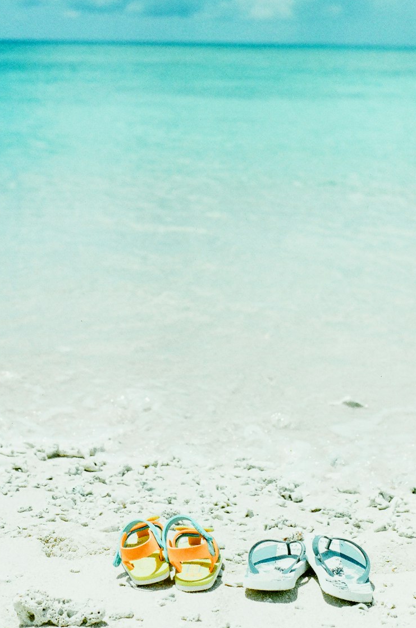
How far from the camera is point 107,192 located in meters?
11.9

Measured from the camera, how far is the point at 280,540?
374cm

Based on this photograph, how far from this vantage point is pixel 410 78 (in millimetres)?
52490

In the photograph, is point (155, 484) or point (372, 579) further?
point (155, 484)

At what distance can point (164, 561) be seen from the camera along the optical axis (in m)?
3.48

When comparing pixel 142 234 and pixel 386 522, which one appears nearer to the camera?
pixel 386 522

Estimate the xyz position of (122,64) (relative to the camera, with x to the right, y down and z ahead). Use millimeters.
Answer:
(-8328, -24366, 66867)

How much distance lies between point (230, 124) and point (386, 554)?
18.9 m

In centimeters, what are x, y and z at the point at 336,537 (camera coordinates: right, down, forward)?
(70, 121, 372)

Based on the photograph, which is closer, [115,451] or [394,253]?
[115,451]

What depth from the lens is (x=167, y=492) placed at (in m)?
4.30

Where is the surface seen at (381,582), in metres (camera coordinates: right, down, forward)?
(0.87, 1.34, 3.42)

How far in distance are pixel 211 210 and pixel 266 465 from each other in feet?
22.0

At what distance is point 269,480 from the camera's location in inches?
176

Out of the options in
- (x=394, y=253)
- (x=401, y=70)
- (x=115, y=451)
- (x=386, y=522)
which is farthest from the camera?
(x=401, y=70)

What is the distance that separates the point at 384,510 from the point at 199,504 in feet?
3.72

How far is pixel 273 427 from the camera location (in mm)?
5258

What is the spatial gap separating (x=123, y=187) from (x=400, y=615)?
33.0ft

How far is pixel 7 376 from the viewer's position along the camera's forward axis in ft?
19.3

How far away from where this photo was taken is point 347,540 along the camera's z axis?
361 cm

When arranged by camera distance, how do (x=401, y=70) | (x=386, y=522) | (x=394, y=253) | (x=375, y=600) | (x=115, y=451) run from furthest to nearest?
(x=401, y=70) → (x=394, y=253) → (x=115, y=451) → (x=386, y=522) → (x=375, y=600)

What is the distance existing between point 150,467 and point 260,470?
75 cm

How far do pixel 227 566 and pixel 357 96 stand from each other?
34310 millimetres
